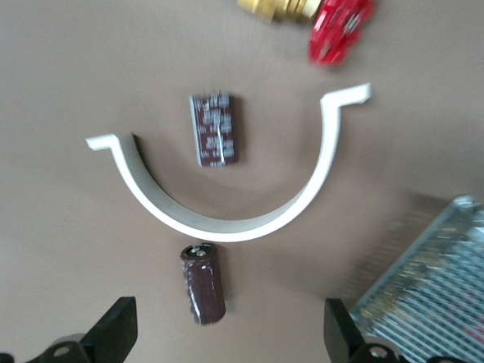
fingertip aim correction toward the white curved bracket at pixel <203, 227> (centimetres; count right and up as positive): (-2.6, 3.0)
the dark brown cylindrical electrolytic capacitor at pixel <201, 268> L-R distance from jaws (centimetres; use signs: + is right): -2.8
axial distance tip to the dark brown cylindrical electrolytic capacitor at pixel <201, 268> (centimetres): 8.6
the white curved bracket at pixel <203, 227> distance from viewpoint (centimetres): 24.2
